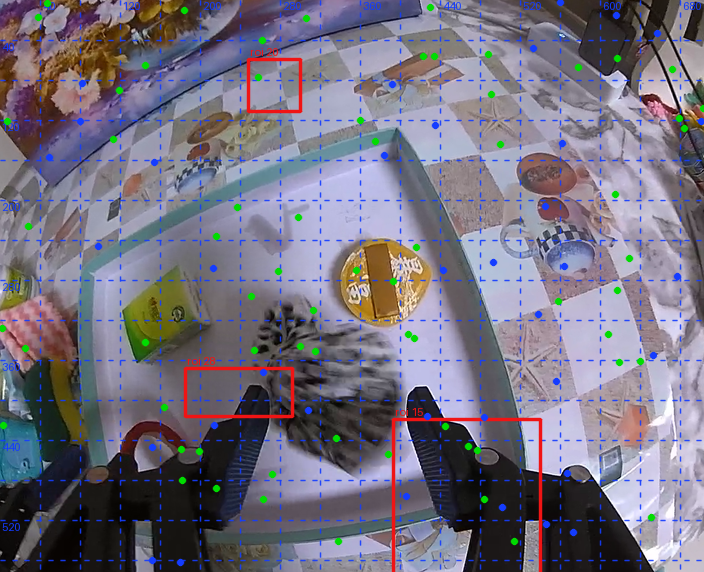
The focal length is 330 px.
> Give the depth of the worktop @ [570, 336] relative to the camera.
Close to 7.0 inches.
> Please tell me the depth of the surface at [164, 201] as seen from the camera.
That's 10.6 inches.
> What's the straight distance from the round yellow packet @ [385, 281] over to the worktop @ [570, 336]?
Approximately 5.0 inches.
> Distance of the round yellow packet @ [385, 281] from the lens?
Approximately 7.3 inches.
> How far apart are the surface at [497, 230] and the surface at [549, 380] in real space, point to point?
4.1 inches
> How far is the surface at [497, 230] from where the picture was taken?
About 8.1 inches.
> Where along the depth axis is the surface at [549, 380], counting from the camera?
It's 6.8 inches away.
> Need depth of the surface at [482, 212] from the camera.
Looks like 8.3 inches.
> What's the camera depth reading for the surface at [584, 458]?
About 5.9 inches.
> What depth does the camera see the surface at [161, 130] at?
About 12.1 inches.
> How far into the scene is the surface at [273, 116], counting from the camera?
Its depth is about 10.7 inches.
